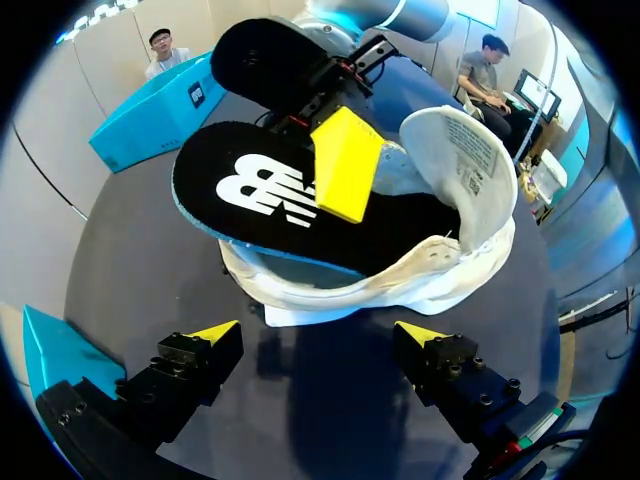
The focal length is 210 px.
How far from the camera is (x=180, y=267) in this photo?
218mm

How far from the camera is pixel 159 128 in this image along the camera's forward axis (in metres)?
0.28

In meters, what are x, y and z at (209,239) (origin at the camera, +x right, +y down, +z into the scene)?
(-0.132, -0.007, 0.233)

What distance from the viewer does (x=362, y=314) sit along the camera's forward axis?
0.620 ft

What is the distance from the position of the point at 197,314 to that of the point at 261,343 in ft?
0.26

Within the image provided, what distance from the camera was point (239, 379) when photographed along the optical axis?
16.4 cm

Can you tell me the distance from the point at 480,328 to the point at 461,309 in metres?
0.04

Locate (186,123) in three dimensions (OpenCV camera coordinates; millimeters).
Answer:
(-261, -241, 308)

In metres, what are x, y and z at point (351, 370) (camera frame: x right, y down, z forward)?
(0.030, 0.114, 0.166)

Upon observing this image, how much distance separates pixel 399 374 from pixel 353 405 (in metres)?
0.05

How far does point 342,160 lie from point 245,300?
17.4 centimetres

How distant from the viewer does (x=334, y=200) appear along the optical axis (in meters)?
0.07

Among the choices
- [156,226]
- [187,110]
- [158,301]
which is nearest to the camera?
[158,301]

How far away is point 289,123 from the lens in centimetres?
12.8

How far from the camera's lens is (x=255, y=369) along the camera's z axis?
0.17 m

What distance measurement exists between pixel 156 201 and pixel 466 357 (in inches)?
16.08

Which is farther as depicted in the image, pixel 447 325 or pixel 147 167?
pixel 147 167

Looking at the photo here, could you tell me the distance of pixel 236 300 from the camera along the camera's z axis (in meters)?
0.20

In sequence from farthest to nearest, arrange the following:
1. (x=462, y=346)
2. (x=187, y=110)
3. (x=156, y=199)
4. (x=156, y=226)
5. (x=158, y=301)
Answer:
(x=187, y=110) > (x=156, y=199) > (x=156, y=226) > (x=158, y=301) > (x=462, y=346)

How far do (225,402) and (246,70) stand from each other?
0.920 ft

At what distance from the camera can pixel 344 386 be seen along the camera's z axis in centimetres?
16.0

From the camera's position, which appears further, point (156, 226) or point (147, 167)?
point (147, 167)

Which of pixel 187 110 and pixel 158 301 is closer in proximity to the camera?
pixel 158 301
